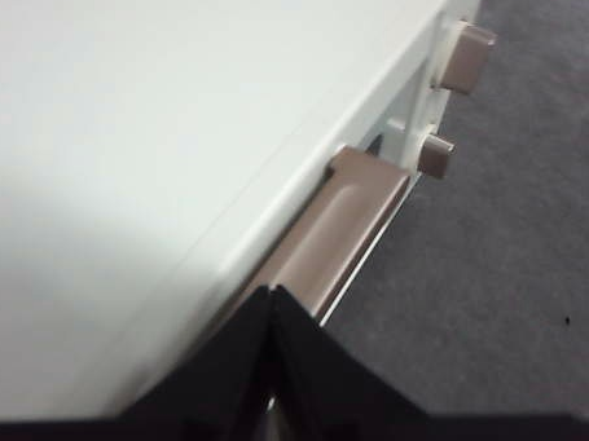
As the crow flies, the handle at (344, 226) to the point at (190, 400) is 10.6cm.
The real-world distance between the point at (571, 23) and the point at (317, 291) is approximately 52.8cm.
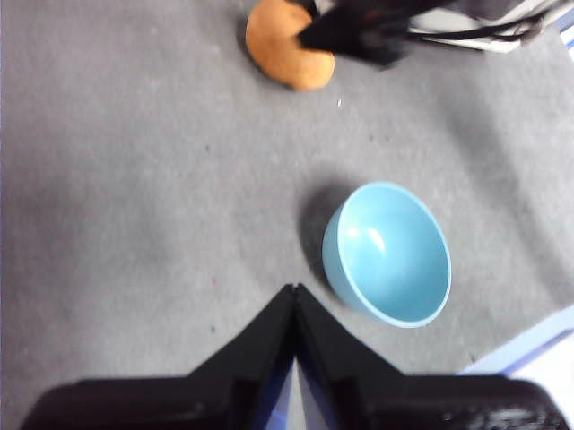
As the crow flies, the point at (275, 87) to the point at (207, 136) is 10.0cm.
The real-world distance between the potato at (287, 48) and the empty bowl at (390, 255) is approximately 21.3cm.
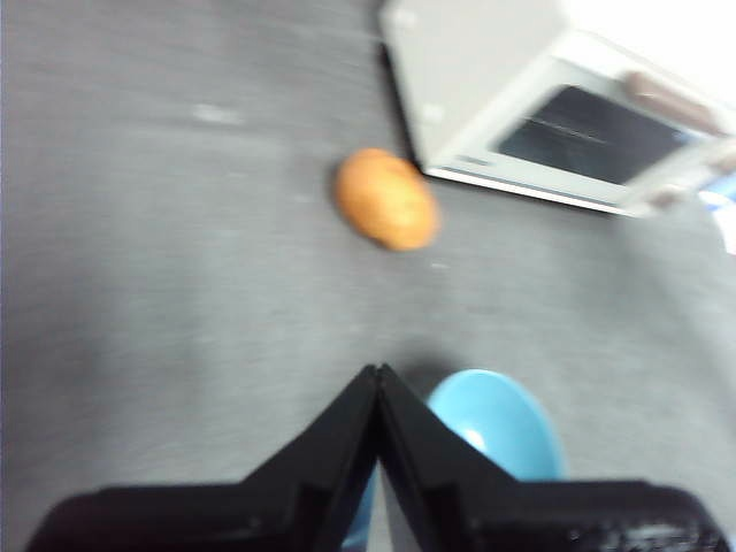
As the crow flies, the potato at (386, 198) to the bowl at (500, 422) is 19.3cm.
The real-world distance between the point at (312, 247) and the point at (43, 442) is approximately 21.7cm.
